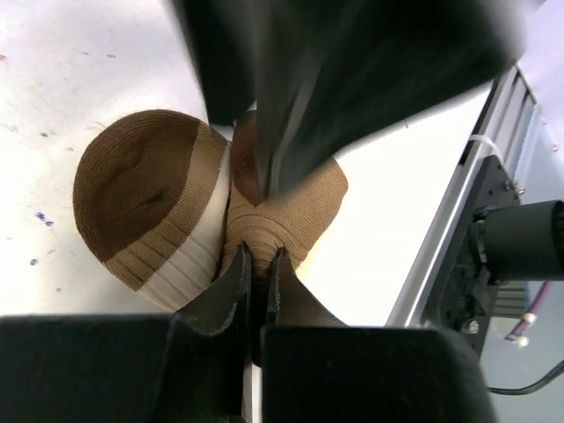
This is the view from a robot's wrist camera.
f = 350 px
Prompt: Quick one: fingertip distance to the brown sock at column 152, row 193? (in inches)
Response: 2.1 inches

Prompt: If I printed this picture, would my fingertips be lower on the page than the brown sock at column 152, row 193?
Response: yes

